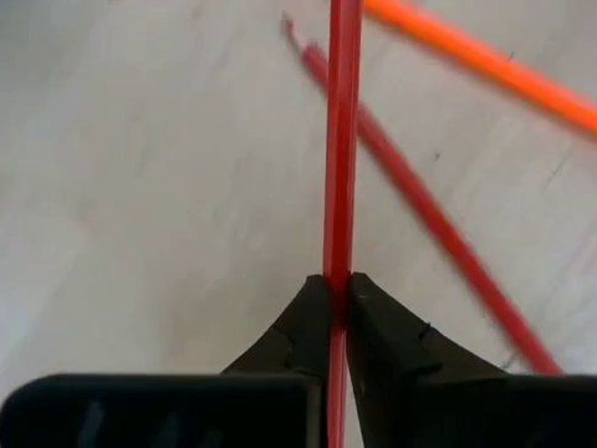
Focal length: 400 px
(1) What's the camera depth reading for the point at (448, 269)? Measure in meters. Just the number.
Solution: 0.144
(2) What is the distance between the camera and the point at (559, 191)? Measure in meters. Just the number.
Solution: 0.148
(3) What is the depth value of the point at (383, 21)? Measure in meters. Just the number.
Solution: 0.148
(4) From the camera, how far is the point at (50, 312)? Measure in meters. Just the number.
Solution: 0.137
(5) Is the separation between the point at (64, 259) and the camera under 0.34 m? Answer yes or no.
Solution: yes
